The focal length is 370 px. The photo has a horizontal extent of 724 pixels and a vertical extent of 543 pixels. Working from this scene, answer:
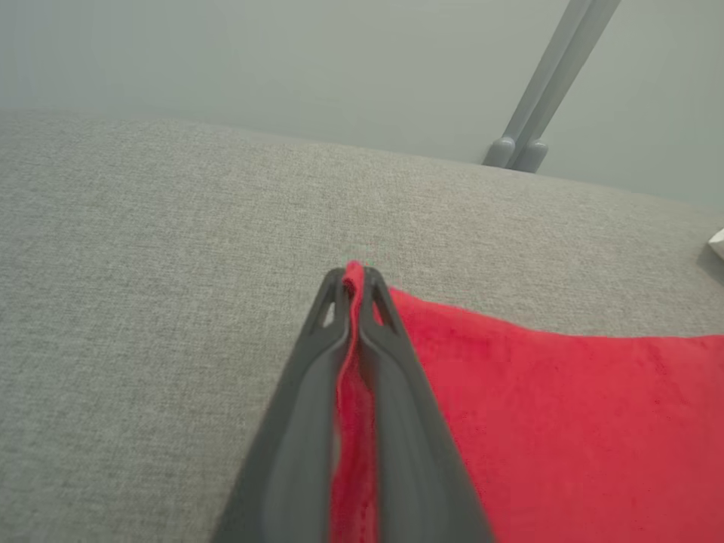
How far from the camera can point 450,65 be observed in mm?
488

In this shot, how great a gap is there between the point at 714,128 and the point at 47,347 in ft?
2.854

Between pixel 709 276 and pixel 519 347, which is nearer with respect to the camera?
pixel 519 347

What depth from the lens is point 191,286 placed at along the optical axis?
0.502 feet

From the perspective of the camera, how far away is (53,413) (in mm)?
113

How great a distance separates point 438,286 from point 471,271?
0.023 m

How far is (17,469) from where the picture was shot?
0.334 ft

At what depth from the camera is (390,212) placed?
210mm

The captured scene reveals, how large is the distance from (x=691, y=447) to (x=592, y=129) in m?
0.580

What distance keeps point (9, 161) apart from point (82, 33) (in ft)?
1.100

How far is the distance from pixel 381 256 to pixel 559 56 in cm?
49.2

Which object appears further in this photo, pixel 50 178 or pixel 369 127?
pixel 369 127

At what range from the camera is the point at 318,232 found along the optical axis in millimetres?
188

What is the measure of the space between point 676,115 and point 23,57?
3.024 ft

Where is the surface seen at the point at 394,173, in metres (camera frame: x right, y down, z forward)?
(0.022, -0.064, 0.238)

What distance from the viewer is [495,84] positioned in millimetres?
515

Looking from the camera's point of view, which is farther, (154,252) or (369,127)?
(369,127)

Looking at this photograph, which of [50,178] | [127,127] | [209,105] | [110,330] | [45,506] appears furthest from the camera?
[209,105]

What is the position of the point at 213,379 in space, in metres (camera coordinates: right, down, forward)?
(-0.053, 0.039, 0.130)

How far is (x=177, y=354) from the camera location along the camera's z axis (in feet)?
0.438

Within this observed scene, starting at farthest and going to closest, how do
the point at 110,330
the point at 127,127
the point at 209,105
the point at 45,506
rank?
1. the point at 209,105
2. the point at 127,127
3. the point at 110,330
4. the point at 45,506

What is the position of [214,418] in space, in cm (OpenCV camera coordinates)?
(-4.9, 5.0, 12.2)

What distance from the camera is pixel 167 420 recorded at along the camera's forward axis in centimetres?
11.9
